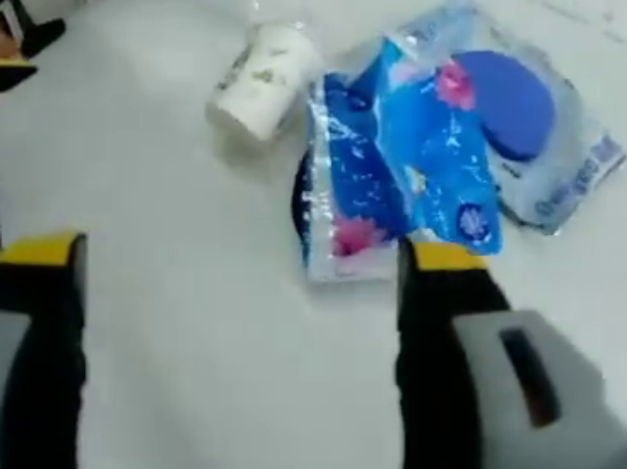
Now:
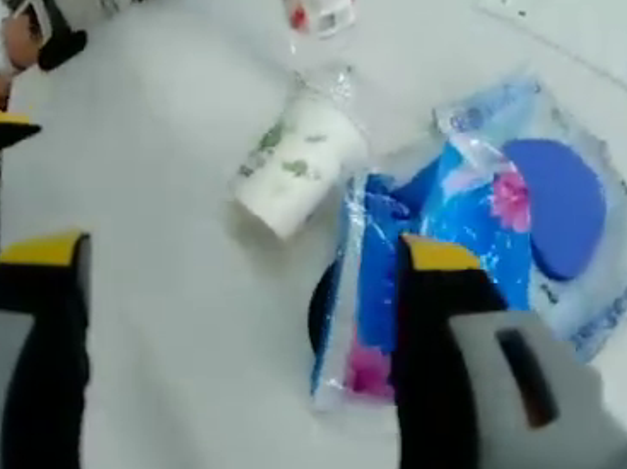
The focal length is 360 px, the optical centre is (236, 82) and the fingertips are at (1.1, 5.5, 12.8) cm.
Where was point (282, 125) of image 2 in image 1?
[250, 46]
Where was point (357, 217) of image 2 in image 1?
[321, 115]
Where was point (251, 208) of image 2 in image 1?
[230, 111]
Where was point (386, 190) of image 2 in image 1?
[342, 86]
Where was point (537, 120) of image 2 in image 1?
[477, 36]
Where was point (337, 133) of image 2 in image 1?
[296, 47]
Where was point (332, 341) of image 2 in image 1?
[313, 219]
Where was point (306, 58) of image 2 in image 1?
[269, 13]
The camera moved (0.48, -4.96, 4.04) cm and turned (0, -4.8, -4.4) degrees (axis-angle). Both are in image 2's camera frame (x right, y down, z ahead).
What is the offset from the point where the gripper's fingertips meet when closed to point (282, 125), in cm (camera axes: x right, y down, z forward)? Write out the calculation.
In image 1: (250, 46)
Lens distortion: small
Without the rotation = (250, 46) rotated by (0, 4.8, 4.4) degrees = (283, 48)
Shift in y = 48 - 125 = -77 px
Pixels from centre = 48 - 82 = -34 px
Depth = (focal length * move down - pixels from centre * move ahead) / shift = (360 * (-4.96) - (-34) * 4.04) / (-77) = (-1785.6 - (-137.36)) / (-77) = -1648.24 / (-77) = 21.4 cm
Right of the camera = (x - centre x) * depth / focal length = (282 - 236) * 21.4 / 360 = 2.7 cm
Down from the camera = (y - centre y) * depth / focal length = (125 - 82) * 21.4 / 360 = 2.6 cm
From the fingertips = (right, down, depth) - fingertips = (2.7, 2.6, 21.4) - (1.1, 5.5, 12.8) = (1.6, -2.9, 8.6) cm
Would the fingertips close on that exact spot? no
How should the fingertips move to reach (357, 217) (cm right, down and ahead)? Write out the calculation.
In image 1: (321, 115)
Lens distortion: too large to triangulate
Depth by eye: about 17.6 cm
Right of the camera: about 6.5 cm
Down from the camera: about 7.3 cm
From the fingertips = (right, down, depth) - fingertips = (6.5, 7.3, 17.6) - (1.1, 5.5, 12.8) = (5.4, 1.8, 4.8) cm
Would the fingertips close on that exact spot? no
